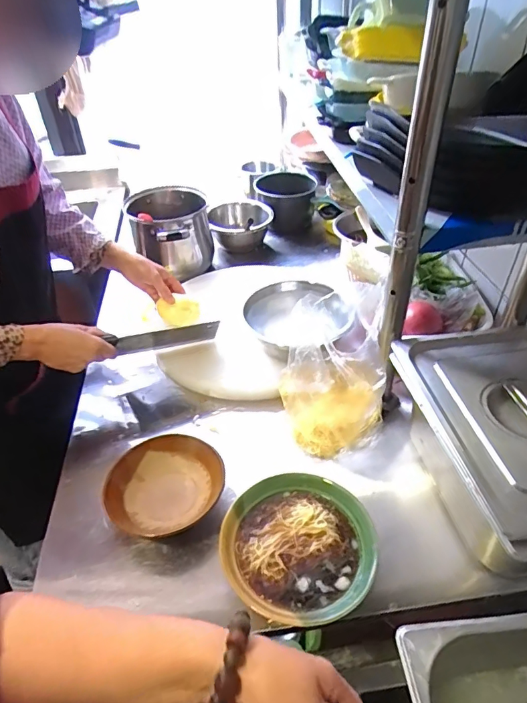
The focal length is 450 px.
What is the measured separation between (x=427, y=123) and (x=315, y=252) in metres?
0.702

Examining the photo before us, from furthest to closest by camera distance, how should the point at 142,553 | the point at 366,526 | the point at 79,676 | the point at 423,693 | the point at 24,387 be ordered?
the point at 24,387
the point at 142,553
the point at 366,526
the point at 423,693
the point at 79,676

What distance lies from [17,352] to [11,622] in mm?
460

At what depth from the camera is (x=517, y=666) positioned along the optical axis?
19.62 inches

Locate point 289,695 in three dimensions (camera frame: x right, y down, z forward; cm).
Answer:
(1.8, 23.1, 30.5)

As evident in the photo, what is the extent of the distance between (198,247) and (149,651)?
0.891 meters

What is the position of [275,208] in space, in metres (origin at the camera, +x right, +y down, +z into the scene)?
(0.032, -0.395, 1.256)

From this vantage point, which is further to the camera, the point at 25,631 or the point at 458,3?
the point at 458,3

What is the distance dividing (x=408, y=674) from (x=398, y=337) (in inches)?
17.04

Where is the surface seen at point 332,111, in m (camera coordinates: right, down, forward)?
(0.130, -0.456, 0.863)

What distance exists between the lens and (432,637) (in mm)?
444

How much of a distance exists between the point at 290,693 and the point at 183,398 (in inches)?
22.88

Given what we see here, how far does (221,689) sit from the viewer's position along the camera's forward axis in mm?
295

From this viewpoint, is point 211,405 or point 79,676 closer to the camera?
point 79,676

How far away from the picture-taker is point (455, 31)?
1.528 feet

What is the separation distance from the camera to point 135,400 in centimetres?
85.0

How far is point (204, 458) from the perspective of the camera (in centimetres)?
66.2

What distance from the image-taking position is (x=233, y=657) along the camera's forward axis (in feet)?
0.988

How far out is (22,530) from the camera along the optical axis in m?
0.850

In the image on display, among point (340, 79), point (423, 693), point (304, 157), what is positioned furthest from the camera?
point (304, 157)

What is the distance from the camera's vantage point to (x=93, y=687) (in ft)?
0.960

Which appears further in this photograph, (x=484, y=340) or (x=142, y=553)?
(x=484, y=340)

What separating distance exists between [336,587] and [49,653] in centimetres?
32.9
